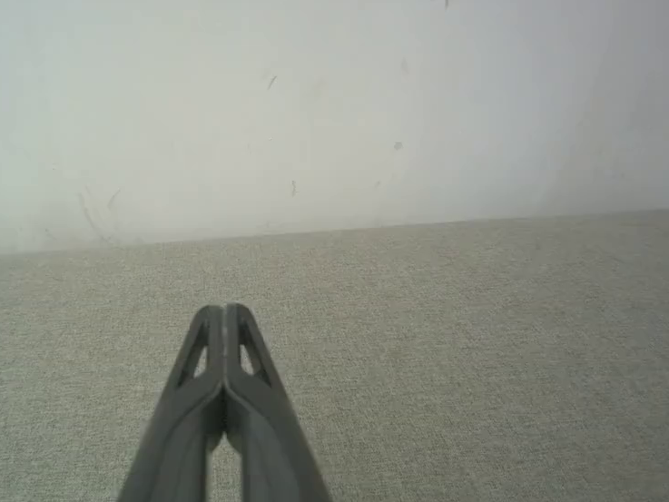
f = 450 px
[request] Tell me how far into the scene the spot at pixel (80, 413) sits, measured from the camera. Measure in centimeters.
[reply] 23.7 centimeters
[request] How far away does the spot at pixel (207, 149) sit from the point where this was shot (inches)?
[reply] 19.5 inches
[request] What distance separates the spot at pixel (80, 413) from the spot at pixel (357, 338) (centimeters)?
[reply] 18.3 centimeters
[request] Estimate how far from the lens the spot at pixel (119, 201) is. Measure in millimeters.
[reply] 503 millimeters
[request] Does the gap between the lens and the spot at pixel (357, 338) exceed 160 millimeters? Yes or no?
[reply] yes
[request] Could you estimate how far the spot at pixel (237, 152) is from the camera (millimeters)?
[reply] 504 millimeters
